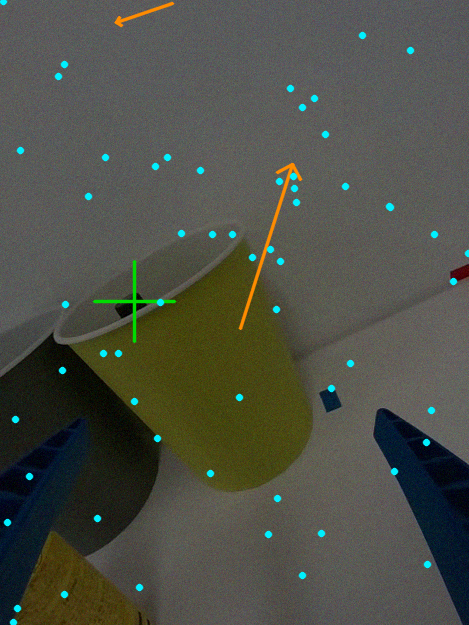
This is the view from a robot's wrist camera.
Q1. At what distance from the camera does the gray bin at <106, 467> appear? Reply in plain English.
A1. 404 mm or so.

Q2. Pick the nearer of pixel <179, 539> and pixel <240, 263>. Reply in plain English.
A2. Pixel <240, 263> is closer.

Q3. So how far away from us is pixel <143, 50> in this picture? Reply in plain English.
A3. Somewhere near 378 mm.

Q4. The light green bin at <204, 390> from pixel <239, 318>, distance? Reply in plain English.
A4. That's roughly 68 mm.

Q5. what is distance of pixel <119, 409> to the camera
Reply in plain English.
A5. It's roughly 451 mm from the lens.

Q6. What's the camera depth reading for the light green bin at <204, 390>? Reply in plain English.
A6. It's 329 mm away.

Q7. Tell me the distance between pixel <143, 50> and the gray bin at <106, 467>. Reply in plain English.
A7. Roughly 429 mm.

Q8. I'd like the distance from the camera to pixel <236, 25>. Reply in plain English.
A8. Pixel <236, 25> sits about 377 mm away.

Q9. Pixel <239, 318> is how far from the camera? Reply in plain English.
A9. Roughly 324 mm.

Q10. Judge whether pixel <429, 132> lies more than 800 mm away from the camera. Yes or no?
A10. No.

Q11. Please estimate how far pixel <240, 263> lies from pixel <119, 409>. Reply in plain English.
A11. Just about 246 mm.

